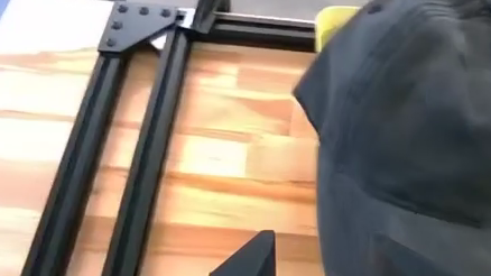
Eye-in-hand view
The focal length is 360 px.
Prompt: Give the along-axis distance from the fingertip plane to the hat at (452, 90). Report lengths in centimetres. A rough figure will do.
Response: 7 centimetres

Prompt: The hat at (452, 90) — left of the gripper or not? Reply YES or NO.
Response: NO

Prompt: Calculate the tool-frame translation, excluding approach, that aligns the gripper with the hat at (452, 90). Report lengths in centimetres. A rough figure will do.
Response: 6 centimetres to the right, 4 centimetres up

